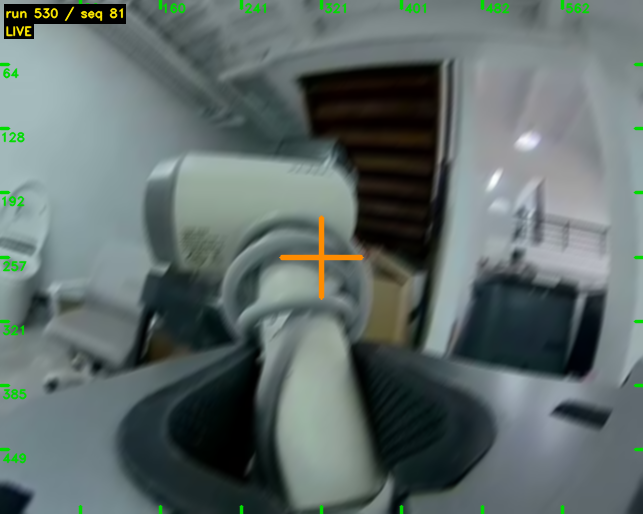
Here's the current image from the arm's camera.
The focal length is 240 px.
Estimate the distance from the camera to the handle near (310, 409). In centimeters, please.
about 8.9 centimetres

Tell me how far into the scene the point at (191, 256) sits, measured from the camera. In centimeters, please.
about 12.0 centimetres

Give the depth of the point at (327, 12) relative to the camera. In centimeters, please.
about 126.5 centimetres

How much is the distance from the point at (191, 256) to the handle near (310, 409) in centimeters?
about 9.3 centimetres

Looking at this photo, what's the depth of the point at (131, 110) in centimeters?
about 161.8 centimetres

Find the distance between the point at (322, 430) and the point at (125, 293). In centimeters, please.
about 163.4 centimetres

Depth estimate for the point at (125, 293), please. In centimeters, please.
about 121.5 centimetres

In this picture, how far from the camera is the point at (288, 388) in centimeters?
about 9.5 centimetres

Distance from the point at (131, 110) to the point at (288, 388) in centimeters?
about 268.1 centimetres

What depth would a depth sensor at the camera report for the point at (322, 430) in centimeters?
about 8.4 centimetres

